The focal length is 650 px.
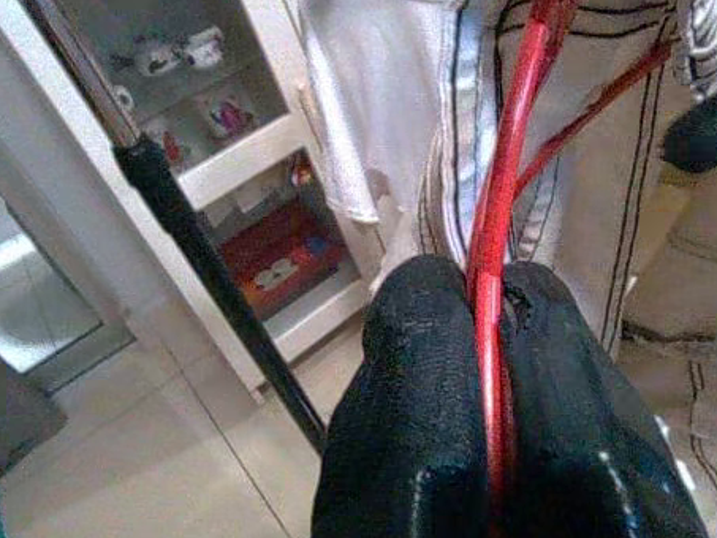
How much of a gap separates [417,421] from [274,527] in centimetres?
104.4

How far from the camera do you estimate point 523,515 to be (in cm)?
6.3

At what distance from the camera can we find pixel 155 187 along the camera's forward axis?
481 mm

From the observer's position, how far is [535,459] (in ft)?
0.20

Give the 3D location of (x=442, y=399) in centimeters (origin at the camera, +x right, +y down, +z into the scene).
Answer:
(0.8, 1.3, 6.2)

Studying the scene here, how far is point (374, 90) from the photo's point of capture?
0.64 metres

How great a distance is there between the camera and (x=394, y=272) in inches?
3.36

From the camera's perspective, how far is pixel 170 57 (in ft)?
3.21

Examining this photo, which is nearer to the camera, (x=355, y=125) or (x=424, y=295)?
(x=424, y=295)

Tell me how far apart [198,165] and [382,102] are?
443 mm

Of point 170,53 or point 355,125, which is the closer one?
point 355,125

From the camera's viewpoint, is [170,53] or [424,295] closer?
[424,295]

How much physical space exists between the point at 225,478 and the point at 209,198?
47.1 cm

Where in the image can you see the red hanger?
[515, 160]

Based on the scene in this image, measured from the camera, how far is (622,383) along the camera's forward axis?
0.07m

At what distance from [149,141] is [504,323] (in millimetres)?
440

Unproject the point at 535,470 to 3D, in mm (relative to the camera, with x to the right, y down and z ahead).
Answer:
(17, 19, 61)

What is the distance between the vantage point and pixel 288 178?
44.32 inches
